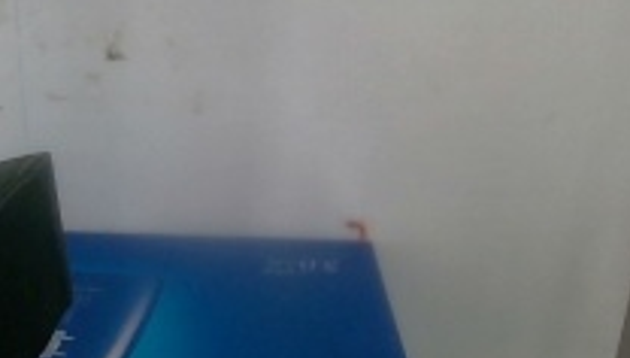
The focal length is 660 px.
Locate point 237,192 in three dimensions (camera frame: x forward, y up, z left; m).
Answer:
(0.307, -0.006, 0.036)

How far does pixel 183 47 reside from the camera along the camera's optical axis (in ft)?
0.929

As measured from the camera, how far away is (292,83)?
0.955 feet

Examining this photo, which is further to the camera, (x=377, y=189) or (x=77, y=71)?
(x=377, y=189)

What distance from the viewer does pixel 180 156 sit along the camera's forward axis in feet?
0.982

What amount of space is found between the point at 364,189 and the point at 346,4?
8.6 centimetres

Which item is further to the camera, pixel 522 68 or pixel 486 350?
pixel 486 350

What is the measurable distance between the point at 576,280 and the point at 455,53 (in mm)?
136

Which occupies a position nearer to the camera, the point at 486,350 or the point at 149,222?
the point at 149,222

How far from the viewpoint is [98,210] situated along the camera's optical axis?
30.6 cm

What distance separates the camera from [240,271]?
0.281 metres

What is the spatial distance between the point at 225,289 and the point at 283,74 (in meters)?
0.096

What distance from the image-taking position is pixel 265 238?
31.5 centimetres

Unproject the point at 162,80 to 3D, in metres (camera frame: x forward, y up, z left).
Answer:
(0.287, 0.043, 0.067)

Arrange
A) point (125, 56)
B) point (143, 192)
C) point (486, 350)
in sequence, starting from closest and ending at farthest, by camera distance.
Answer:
point (125, 56)
point (143, 192)
point (486, 350)

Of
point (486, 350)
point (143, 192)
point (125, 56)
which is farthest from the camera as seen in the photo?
point (486, 350)

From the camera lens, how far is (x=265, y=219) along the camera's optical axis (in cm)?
31.2

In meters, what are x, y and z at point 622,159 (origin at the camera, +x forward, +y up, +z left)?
(0.313, 0.010, -0.147)

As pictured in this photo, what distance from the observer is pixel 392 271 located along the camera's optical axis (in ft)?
1.068

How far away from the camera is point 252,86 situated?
291mm

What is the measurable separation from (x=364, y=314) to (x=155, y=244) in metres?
0.105

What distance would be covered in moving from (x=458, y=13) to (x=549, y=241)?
0.123 metres

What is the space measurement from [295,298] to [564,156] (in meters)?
0.147
